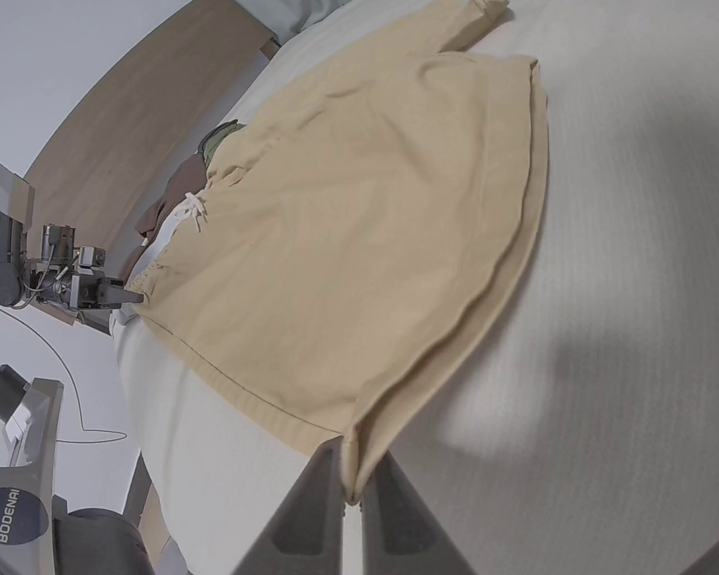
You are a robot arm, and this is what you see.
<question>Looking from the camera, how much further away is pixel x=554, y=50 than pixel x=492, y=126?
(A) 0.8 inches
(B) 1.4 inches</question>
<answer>(A) 0.8 inches</answer>
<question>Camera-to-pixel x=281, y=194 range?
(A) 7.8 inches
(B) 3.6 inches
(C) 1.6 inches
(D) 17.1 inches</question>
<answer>(A) 7.8 inches</answer>
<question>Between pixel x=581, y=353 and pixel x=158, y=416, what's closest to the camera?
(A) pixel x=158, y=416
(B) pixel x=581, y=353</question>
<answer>(B) pixel x=581, y=353</answer>
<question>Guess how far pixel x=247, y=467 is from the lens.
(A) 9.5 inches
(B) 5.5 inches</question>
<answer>(B) 5.5 inches</answer>
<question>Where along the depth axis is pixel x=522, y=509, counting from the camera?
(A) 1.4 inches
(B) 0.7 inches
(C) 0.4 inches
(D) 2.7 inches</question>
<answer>(D) 2.7 inches</answer>
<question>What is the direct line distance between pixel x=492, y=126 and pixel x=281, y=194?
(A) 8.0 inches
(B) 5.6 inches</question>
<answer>(B) 5.6 inches</answer>
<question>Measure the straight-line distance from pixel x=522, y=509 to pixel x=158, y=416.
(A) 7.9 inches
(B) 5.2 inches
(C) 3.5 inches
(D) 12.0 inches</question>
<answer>(D) 12.0 inches</answer>
